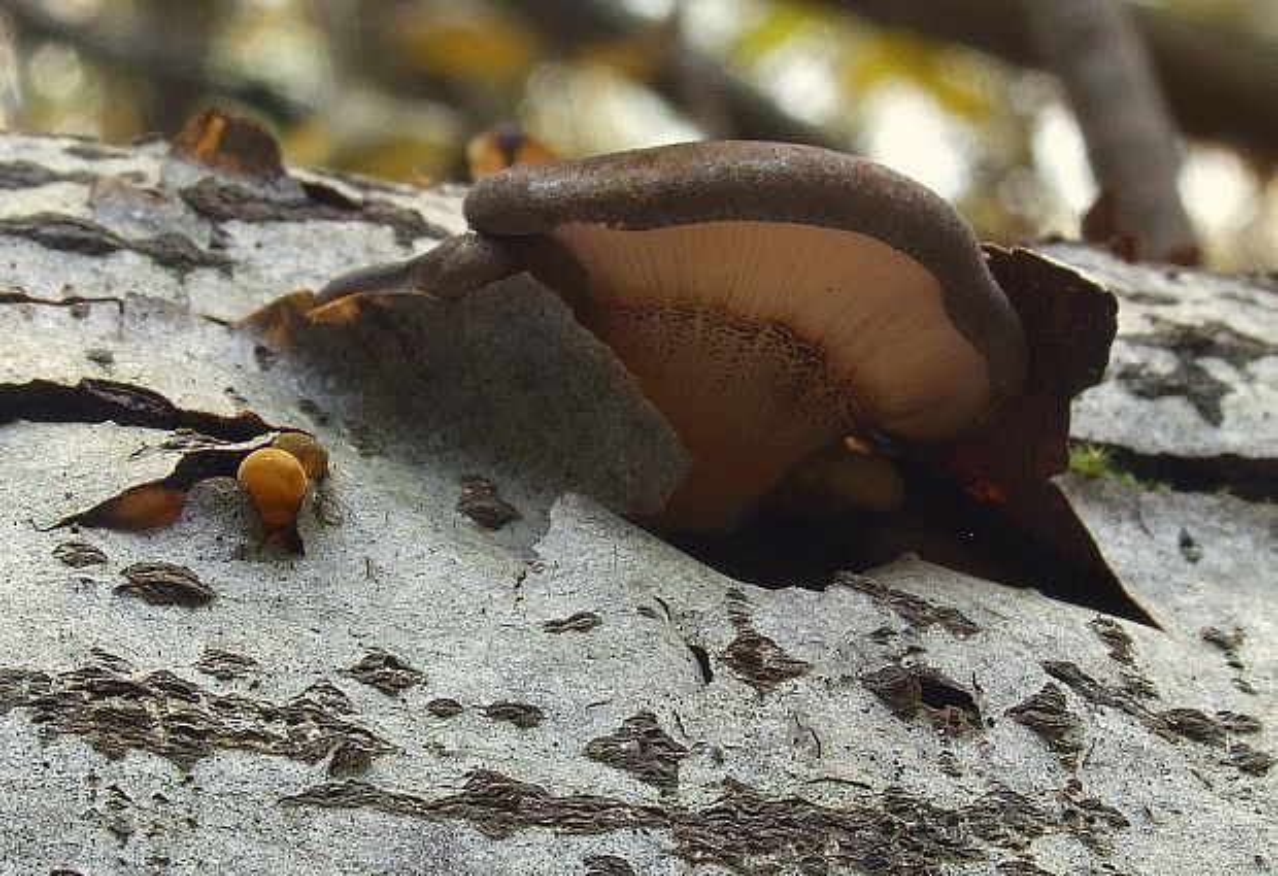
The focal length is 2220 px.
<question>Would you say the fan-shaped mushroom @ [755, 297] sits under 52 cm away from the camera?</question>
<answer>Yep.</answer>
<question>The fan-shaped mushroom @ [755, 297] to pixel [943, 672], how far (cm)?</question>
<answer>4.2 cm.</answer>
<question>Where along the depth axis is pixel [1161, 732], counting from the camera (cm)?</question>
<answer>21.4 cm.</answer>
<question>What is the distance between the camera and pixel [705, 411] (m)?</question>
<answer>0.230 m.</answer>
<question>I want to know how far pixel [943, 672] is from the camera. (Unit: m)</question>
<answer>0.212 m.</answer>
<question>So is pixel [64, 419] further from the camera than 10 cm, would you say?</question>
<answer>Yep.</answer>
